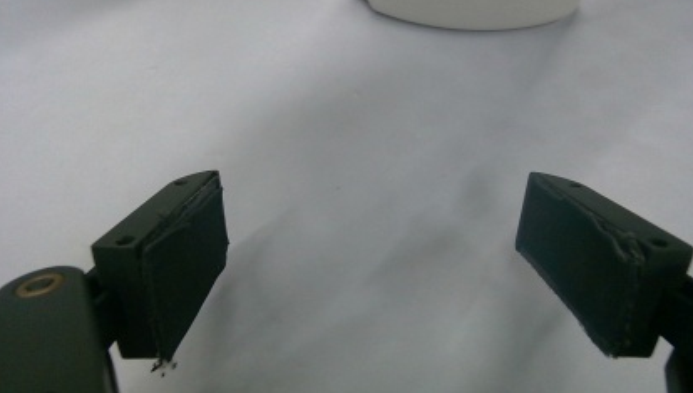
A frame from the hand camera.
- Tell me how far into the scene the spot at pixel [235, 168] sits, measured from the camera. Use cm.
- ~12.7 cm
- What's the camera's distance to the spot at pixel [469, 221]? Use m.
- ~0.118 m
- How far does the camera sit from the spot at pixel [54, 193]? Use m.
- ~0.123 m
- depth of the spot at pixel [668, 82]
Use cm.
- ~14.3 cm
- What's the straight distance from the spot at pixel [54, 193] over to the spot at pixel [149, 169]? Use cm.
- ~3.2 cm
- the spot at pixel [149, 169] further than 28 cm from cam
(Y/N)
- N
